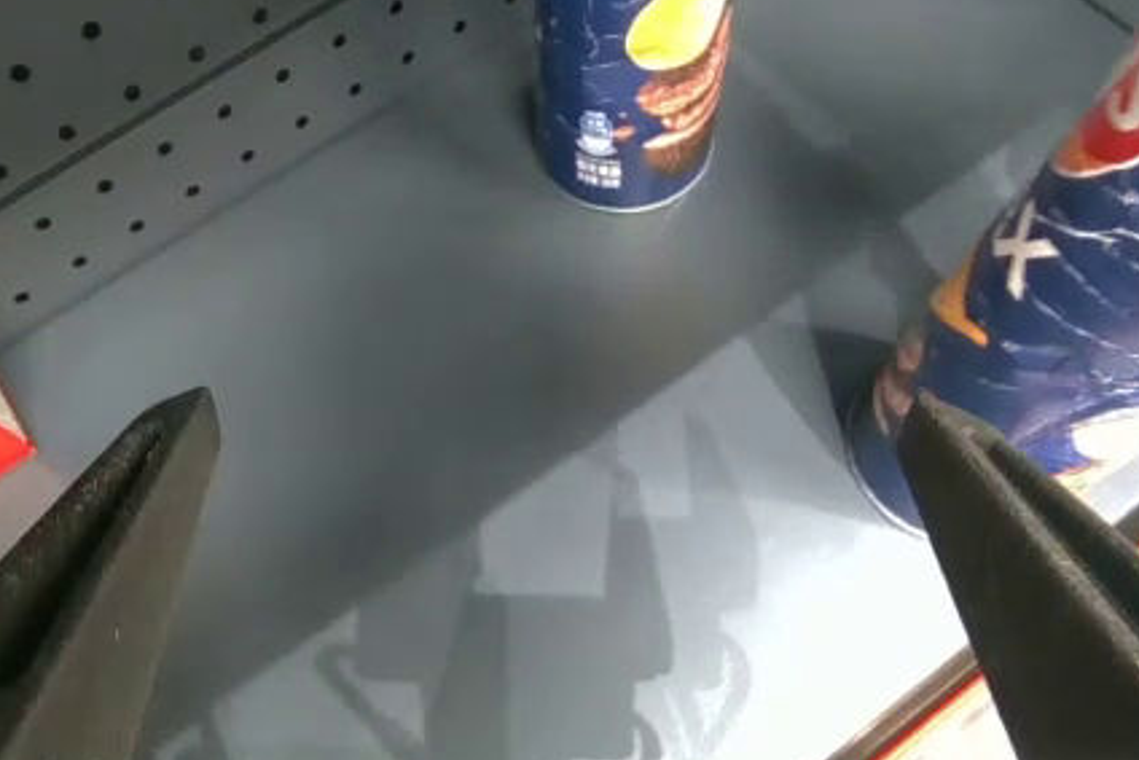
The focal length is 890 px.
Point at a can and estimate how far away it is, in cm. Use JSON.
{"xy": [629, 30], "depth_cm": 24.9}
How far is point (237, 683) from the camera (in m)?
0.279
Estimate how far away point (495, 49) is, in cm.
35.7
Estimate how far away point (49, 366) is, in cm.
32.6
